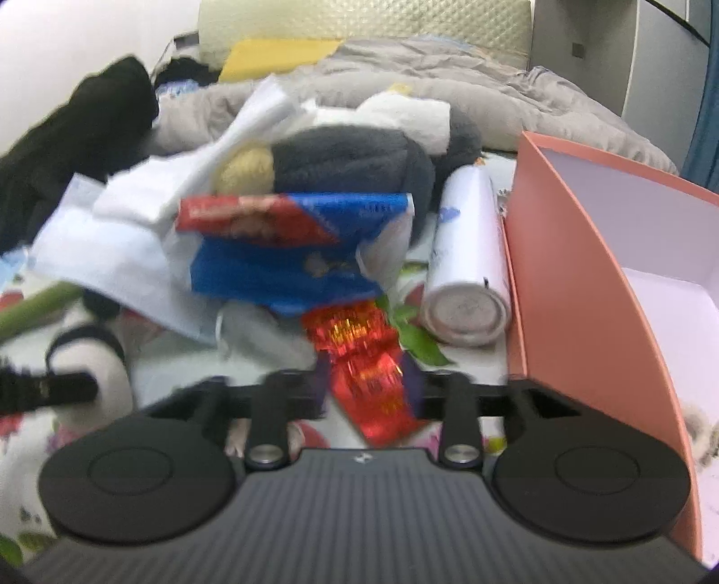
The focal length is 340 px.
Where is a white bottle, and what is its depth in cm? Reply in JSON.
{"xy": [468, 270], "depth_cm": 19.8}
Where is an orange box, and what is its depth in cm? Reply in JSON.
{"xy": [598, 288], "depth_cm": 10.3}
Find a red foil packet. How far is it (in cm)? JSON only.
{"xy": [369, 373], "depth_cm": 19.6}
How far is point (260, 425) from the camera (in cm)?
7.2
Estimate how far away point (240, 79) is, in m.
1.257
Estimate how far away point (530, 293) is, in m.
0.186
